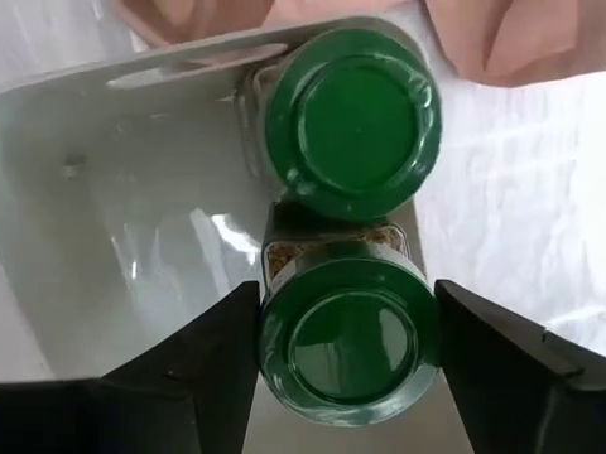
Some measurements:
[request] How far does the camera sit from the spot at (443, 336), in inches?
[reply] About 3.7in from the camera.
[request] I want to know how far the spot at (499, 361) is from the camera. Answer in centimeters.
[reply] It's about 7.2cm away.
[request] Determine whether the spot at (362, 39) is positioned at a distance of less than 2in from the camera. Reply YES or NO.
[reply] NO
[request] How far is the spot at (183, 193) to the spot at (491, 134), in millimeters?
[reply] The distance is about 173mm.
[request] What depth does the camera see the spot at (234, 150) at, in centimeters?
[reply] I'd say 20.1cm.
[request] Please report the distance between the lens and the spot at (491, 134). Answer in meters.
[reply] It's about 0.231m away.
